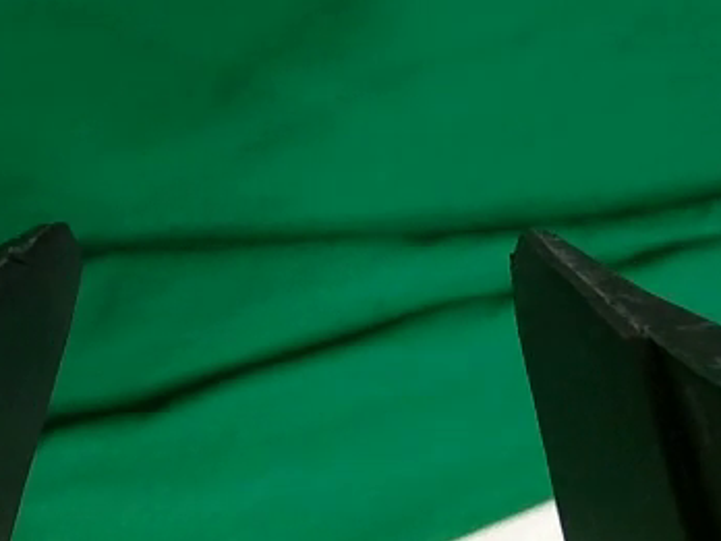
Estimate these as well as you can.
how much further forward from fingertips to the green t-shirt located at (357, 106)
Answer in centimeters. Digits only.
5
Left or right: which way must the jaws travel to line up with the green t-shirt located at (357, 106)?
right
